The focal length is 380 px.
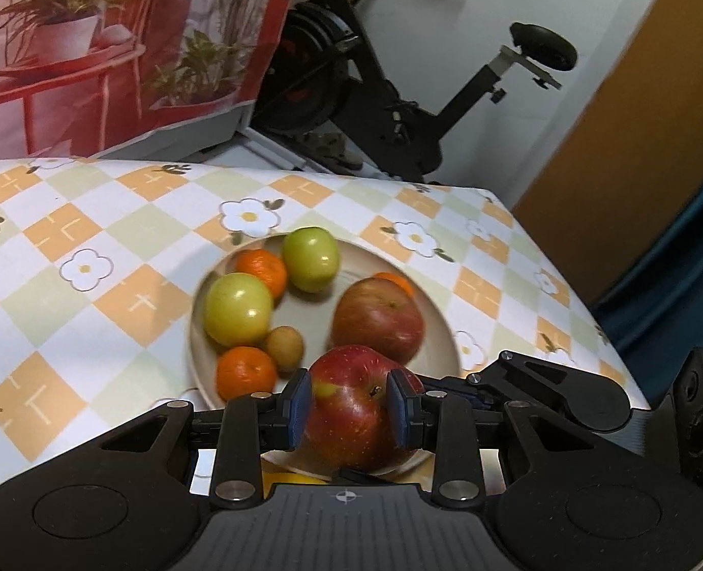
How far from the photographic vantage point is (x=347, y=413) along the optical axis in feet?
0.53

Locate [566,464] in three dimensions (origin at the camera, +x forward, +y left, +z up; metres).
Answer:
(0.060, -0.043, -0.035)

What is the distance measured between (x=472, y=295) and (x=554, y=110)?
1.12 meters

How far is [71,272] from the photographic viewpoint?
8.96 inches

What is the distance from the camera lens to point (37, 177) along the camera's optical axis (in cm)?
26.8

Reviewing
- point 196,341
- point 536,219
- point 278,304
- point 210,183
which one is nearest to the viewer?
point 196,341

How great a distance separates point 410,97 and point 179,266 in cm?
127.0

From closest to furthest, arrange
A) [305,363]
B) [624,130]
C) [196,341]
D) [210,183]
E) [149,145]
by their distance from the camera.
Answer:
1. [196,341]
2. [305,363]
3. [210,183]
4. [624,130]
5. [149,145]

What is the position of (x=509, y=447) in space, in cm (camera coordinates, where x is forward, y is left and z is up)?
(8.4, -4.0, -4.1)

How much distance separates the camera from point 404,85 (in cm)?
127.4

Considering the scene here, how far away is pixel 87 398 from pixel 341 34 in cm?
119.2

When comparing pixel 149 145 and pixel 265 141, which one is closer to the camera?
pixel 149 145

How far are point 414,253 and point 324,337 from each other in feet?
0.53

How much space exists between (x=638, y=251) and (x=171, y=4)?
120.3 centimetres

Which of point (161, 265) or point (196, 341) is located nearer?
point (196, 341)

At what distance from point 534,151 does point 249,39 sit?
1.04 m

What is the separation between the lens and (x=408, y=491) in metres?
0.06

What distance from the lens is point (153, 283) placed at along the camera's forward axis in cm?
25.3

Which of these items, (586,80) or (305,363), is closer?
(305,363)

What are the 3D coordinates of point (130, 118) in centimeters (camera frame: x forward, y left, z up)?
(74.4, 53.1, 40.5)

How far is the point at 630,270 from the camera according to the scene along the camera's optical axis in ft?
2.40

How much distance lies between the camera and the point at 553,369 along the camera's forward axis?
0.19 meters

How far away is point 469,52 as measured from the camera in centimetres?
110.8
